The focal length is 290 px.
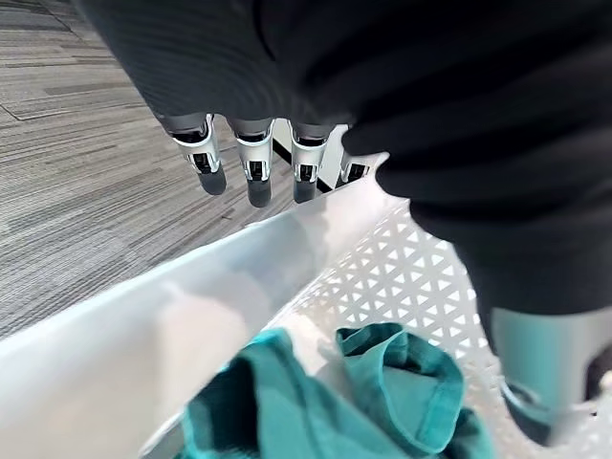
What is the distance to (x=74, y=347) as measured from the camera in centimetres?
6.3

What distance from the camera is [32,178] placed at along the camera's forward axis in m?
0.623

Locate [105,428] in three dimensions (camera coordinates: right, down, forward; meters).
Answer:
(-0.046, 0.042, 0.064)

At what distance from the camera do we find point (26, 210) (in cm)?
57.6

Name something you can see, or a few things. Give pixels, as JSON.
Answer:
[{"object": "teal cloth", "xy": [363, 402]}]

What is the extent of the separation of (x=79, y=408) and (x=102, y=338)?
1.4 centimetres

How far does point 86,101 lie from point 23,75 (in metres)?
0.158

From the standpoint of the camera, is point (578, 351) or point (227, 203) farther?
point (227, 203)

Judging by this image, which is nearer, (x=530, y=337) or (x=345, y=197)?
(x=530, y=337)

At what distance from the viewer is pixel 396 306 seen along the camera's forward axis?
0.209 m

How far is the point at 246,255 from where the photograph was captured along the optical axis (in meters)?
0.086

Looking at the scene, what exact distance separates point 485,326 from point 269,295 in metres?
0.060

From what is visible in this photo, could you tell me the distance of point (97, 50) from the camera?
1024 millimetres

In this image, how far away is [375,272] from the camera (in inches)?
8.41

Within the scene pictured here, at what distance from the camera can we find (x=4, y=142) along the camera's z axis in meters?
0.636

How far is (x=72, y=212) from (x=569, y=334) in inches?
31.91

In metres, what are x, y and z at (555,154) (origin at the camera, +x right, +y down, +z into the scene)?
(0.036, -0.013, 0.042)

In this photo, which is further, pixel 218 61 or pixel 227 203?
pixel 227 203
